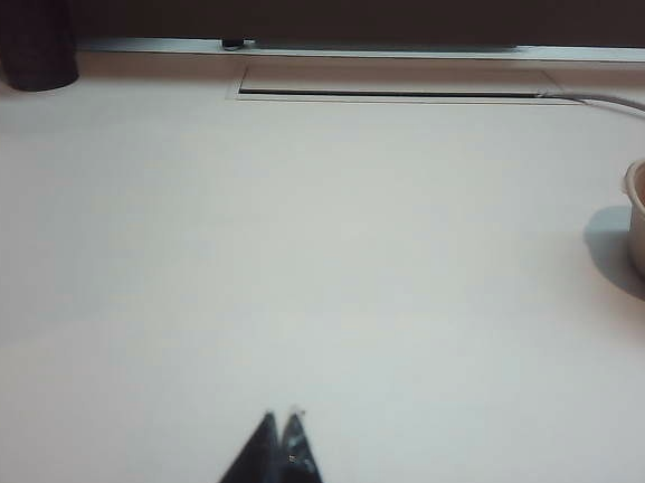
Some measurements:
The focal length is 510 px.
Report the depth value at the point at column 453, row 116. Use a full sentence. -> Looking through the camera, the point at column 453, row 116 is about 51.1 centimetres away.
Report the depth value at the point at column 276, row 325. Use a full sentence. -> Looking through the camera, the point at column 276, row 325 is about 28.2 centimetres away.
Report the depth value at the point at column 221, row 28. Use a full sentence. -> Looking through the camera, the point at column 221, row 28 is about 63.6 centimetres away.
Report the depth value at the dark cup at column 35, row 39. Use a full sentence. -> Looking through the camera, the dark cup at column 35, row 39 is about 52.2 centimetres away.
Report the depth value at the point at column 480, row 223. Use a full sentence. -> Looking through the camera, the point at column 480, row 223 is about 36.3 centimetres away.
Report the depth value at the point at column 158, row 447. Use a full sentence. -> Looking through the camera, the point at column 158, row 447 is about 22.5 centimetres away.
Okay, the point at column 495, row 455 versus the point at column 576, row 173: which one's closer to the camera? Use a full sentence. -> Checking the point at column 495, row 455 against the point at column 576, row 173, the one with less depth is the point at column 495, row 455.
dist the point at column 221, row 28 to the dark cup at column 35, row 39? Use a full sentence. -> The straight-line distance between the point at column 221, row 28 and the dark cup at column 35, row 39 is 21.1 centimetres.
